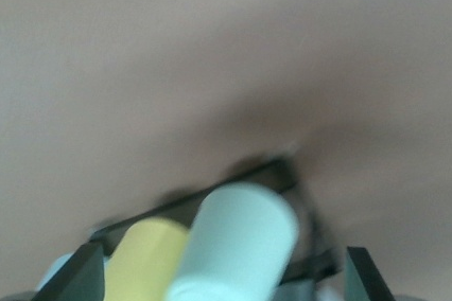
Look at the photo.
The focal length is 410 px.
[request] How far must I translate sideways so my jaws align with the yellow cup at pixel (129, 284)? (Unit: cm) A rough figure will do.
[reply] 7 centimetres left
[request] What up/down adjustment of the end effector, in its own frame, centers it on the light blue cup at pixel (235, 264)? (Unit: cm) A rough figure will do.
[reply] 5 centimetres down
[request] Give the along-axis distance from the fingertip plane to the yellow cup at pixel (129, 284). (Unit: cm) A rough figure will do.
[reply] 10 centimetres
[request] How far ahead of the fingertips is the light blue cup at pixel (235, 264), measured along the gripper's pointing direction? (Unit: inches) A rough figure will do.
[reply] 3 inches
